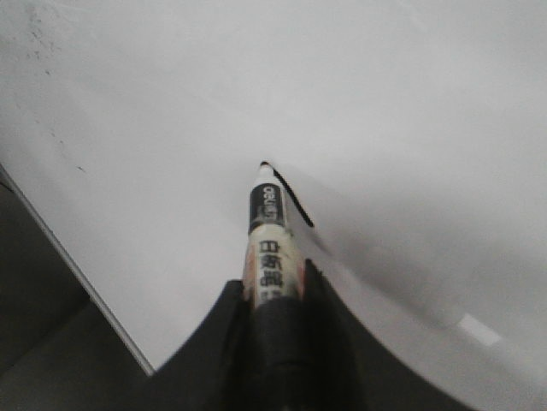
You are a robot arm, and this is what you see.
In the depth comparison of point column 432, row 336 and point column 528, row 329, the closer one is point column 528, row 329.
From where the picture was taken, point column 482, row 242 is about 5.2 inches away.
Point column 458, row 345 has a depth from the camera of 6.0 inches.
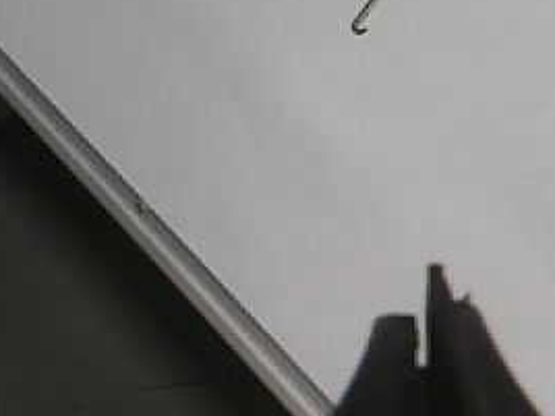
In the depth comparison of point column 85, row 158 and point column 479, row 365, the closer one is point column 479, row 365.
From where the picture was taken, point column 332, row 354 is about 17.2 inches away.
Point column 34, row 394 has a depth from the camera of 46.1 inches.
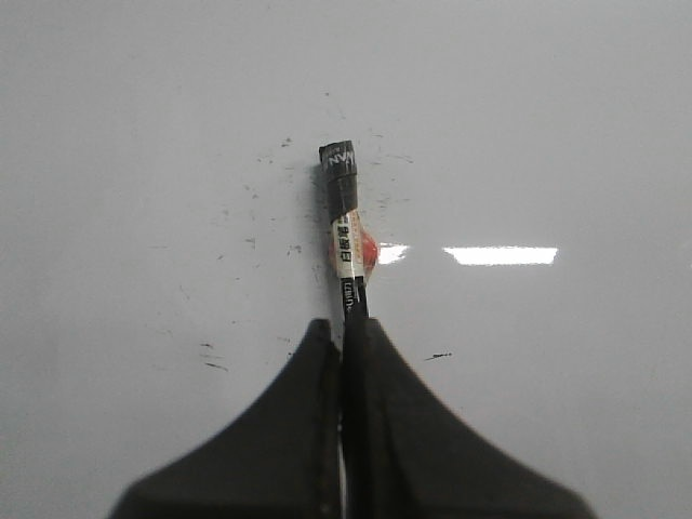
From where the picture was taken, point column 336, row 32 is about 13.2 inches away.
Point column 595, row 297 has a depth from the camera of 12.9 inches.
